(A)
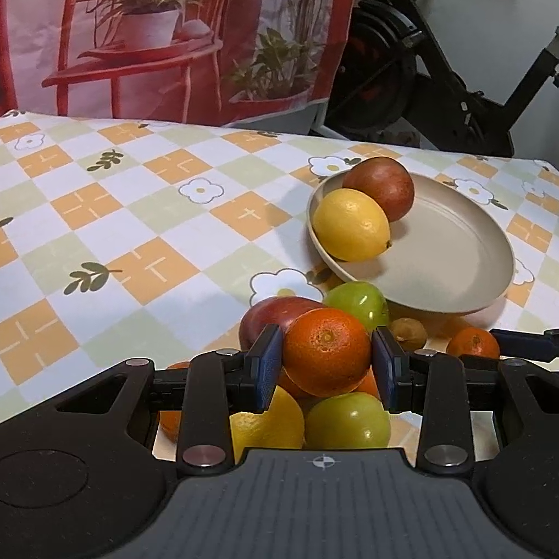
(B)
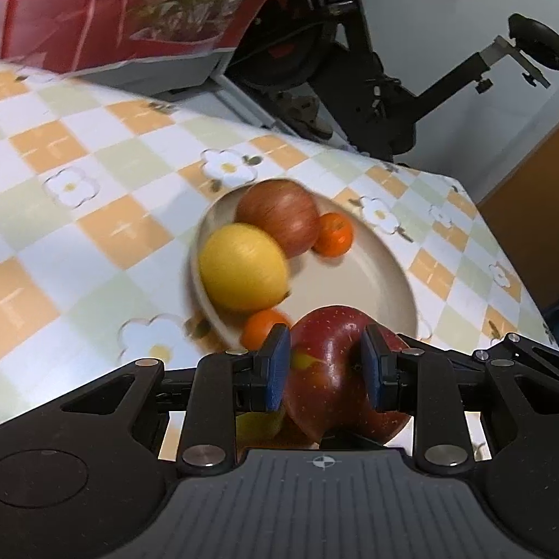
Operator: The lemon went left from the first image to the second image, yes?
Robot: yes
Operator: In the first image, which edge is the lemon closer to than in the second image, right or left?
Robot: right
